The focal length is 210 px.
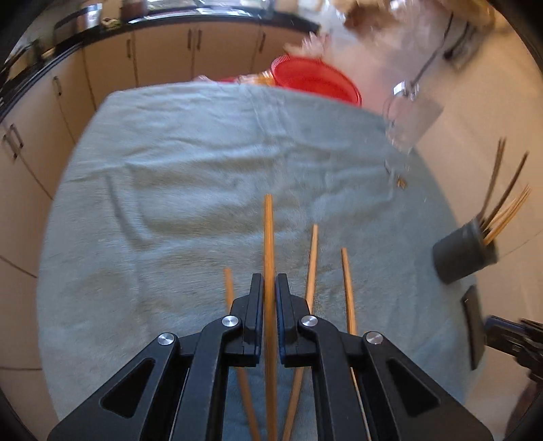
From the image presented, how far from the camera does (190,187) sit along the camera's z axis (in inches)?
8.00

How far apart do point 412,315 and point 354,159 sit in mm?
242

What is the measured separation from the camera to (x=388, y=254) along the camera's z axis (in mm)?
229

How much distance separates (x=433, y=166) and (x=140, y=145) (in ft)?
2.317

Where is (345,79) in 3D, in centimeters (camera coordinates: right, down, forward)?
(29.8, -57.7, 63.2)

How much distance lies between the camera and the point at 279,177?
23.9 centimetres

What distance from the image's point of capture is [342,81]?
645 millimetres

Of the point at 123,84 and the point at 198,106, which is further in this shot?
the point at 123,84

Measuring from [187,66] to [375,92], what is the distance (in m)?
1.051

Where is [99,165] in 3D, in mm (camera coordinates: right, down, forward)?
(-210, -75, 185)

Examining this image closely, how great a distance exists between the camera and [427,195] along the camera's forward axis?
0.325 metres

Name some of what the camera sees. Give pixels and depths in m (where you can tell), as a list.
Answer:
- dark countertop [176,20]
- red basin [315,79]: 0.698 m
- clear glass mug [412,119]
- light blue-grey cloth [190,176]: 0.209 m

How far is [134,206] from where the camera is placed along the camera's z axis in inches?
6.96

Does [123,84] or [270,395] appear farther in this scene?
[123,84]

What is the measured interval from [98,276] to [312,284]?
19.8 cm

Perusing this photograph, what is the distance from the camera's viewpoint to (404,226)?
0.857 feet

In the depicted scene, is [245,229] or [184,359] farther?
[245,229]

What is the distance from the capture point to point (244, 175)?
22.8 centimetres
